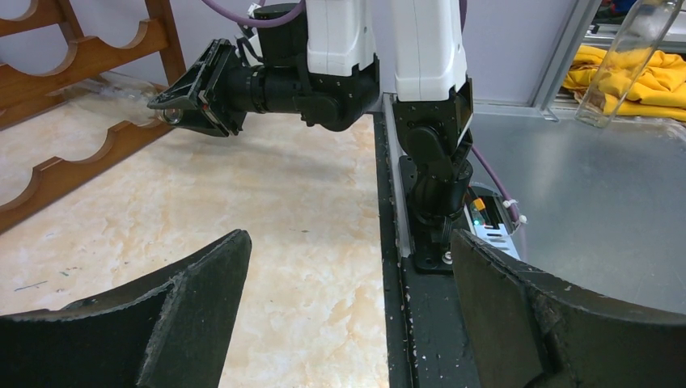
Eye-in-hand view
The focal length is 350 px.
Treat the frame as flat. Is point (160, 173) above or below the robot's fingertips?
above
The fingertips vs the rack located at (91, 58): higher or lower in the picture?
lower
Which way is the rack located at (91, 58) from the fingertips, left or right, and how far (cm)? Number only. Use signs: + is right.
-29.4
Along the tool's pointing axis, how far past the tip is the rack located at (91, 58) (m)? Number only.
0.291
